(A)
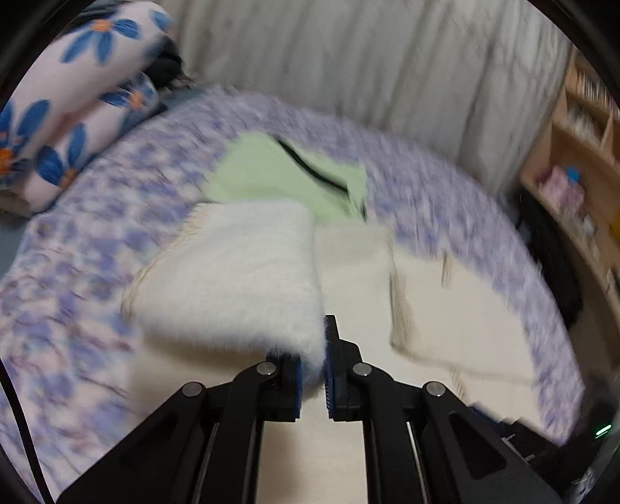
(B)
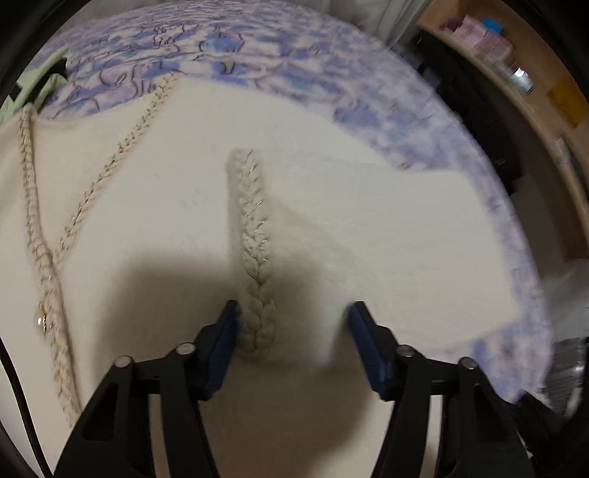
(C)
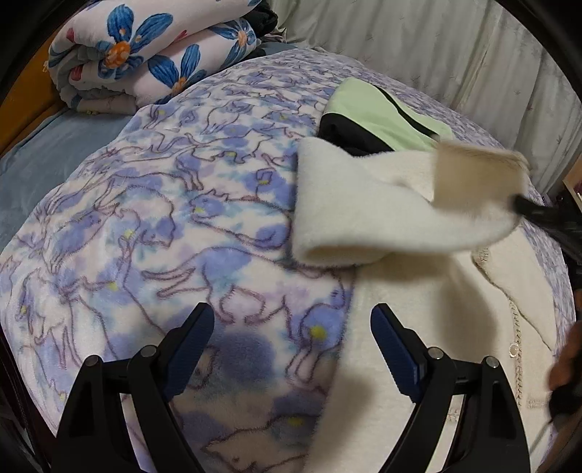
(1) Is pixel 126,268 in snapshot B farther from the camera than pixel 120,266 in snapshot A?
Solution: no
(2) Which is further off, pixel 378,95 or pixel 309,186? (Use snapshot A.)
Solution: pixel 378,95
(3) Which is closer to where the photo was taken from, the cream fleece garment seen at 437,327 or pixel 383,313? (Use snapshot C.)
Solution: pixel 383,313
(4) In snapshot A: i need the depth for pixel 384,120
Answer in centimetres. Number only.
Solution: 106.9
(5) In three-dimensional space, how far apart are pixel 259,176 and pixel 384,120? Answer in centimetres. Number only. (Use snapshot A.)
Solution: 105.0
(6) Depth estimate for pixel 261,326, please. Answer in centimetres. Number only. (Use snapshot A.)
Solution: 8.6
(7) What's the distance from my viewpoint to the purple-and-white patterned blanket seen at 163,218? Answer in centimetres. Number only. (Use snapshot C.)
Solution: 19.9
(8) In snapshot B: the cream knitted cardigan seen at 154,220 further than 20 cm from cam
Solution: no
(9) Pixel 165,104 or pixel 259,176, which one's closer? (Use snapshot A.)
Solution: pixel 259,176
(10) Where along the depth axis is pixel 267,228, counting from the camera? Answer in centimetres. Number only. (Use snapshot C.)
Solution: 21.6
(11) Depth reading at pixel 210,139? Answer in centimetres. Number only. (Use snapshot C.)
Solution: 28.8
